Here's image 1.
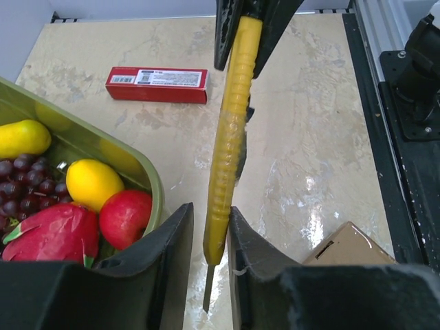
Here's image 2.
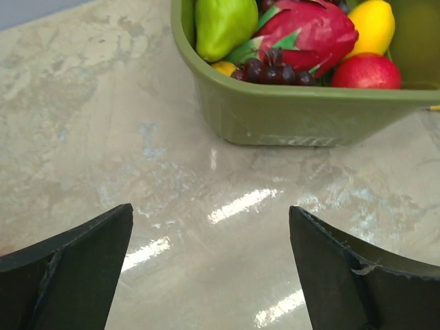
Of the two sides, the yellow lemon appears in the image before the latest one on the left.
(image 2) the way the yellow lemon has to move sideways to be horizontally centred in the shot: left.
